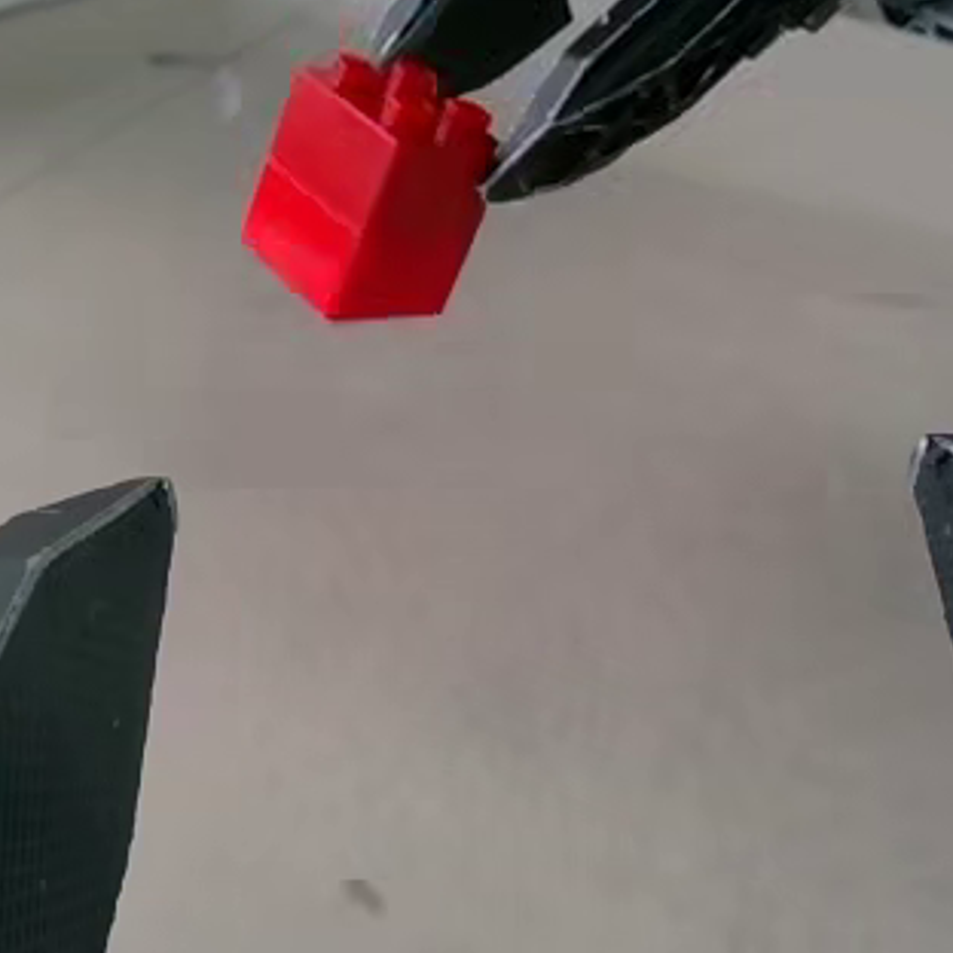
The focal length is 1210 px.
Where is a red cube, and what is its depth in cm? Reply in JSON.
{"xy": [365, 212], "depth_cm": 22.1}
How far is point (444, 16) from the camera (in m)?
0.26
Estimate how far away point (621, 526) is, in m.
0.29
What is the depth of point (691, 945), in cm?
20.8
